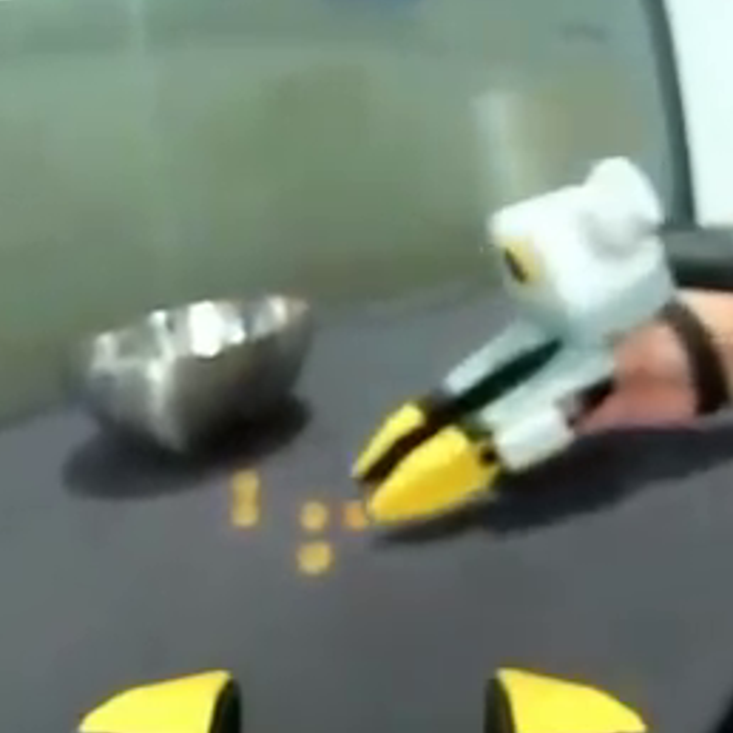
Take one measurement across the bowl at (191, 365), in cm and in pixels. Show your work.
True span: about 16.2 cm
Edges: (85, 402), (307, 351)
Span in pixels = sqrt((307 - 85)^2 + (402 - 351)^2) = 228 px
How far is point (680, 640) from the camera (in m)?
0.193
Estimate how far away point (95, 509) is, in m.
0.369
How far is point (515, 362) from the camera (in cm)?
32.2
